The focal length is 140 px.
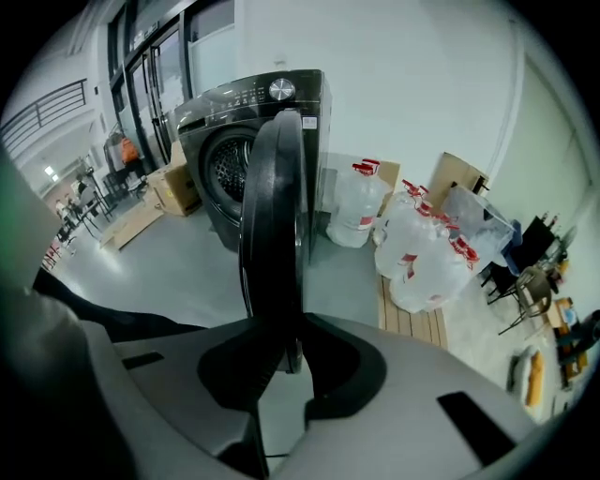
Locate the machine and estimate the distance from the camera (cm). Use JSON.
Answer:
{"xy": [245, 123], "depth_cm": 32.4}

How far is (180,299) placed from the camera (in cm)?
63.5

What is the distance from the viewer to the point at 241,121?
321mm

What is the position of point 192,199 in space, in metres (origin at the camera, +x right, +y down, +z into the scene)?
(-1.028, -0.424, 1.168)

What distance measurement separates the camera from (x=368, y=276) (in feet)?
2.460

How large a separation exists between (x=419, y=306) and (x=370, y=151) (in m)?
1.059

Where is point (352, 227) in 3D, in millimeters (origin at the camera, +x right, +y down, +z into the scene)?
(320, -86, 779)

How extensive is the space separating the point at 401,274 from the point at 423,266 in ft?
0.533

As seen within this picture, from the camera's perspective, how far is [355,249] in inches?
34.21

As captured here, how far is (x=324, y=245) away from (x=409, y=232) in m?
0.492

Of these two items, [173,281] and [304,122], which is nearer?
[304,122]

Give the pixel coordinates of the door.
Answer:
[275, 206]

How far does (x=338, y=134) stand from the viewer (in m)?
0.855

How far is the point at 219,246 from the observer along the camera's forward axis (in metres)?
0.900

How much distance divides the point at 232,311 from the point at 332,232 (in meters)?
0.725

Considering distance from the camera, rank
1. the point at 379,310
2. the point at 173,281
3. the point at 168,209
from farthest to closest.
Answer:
the point at 168,209 > the point at 173,281 > the point at 379,310

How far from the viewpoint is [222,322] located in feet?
1.920

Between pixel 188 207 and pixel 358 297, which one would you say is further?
pixel 188 207

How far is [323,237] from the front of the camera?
939mm
